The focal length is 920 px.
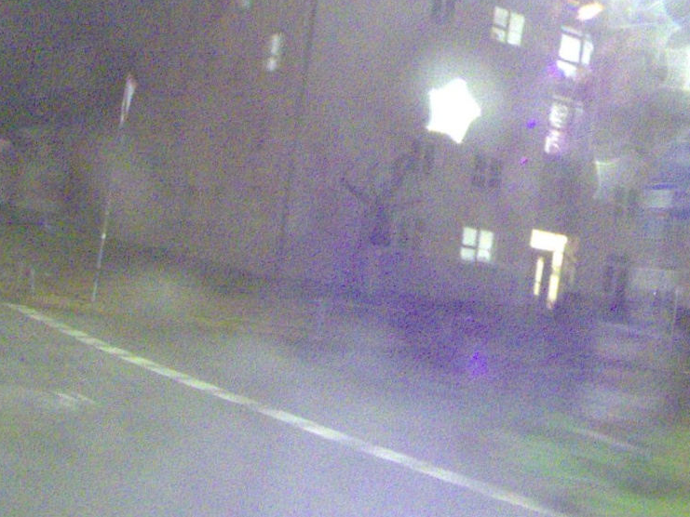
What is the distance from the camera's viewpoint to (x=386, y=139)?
32.3 meters

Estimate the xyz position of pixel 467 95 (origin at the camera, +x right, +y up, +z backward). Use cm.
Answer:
(455, 579, -3358)

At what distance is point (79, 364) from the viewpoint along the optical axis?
9.72 meters

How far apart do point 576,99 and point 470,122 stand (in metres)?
5.76

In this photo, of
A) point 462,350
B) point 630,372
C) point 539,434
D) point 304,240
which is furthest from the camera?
point 304,240

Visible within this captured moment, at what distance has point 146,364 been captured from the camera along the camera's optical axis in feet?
33.3

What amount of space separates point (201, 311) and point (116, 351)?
19.4 ft

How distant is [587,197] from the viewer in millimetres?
36323

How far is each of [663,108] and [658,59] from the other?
1.12 ft

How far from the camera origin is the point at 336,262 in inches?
1255

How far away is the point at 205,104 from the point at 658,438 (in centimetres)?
3466

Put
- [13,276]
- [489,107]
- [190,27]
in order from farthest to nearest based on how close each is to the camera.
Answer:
[190,27]
[489,107]
[13,276]

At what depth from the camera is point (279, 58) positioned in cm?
3291

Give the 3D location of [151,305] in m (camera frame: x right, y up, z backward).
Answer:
(-3.26, -0.79, -16.51)

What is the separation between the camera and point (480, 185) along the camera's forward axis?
34244 millimetres

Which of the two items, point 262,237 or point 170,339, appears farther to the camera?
point 262,237

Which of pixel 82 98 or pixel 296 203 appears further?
pixel 82 98

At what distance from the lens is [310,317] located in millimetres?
19224

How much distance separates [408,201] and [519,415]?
22637 mm

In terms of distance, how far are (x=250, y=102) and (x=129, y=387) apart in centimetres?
2687

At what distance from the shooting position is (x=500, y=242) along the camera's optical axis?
114 feet

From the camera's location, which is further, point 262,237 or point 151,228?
point 151,228

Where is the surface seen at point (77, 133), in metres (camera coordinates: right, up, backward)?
(-18.28, 8.42, -67.80)
